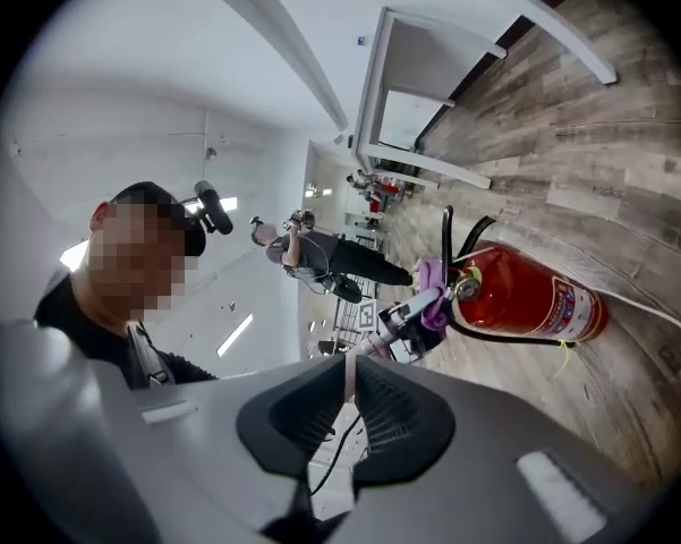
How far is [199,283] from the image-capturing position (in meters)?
2.769

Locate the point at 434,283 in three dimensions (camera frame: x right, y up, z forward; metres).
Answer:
(0.159, -0.020, 0.266)

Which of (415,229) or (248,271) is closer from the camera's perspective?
(415,229)

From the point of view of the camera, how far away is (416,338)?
28.1 centimetres

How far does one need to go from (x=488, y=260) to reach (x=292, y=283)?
454.2 centimetres

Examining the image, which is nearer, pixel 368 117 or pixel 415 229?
pixel 368 117

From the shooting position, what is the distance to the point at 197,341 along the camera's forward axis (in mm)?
2919

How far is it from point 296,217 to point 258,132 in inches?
113.47

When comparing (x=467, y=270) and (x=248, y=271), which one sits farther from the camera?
(x=248, y=271)

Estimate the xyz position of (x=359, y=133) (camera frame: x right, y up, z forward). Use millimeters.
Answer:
(81, 648, 669)

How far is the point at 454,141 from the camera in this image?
1.085m

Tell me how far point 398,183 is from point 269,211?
111.74 inches

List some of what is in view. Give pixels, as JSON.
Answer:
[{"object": "extinguisher", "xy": [529, 298]}, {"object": "cloth", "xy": [439, 283]}]

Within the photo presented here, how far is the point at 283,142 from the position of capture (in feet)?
9.716

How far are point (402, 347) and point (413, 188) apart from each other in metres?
2.902

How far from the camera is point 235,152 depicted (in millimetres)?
2408

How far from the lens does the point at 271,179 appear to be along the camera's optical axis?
3371mm

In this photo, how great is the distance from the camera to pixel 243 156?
264.6cm
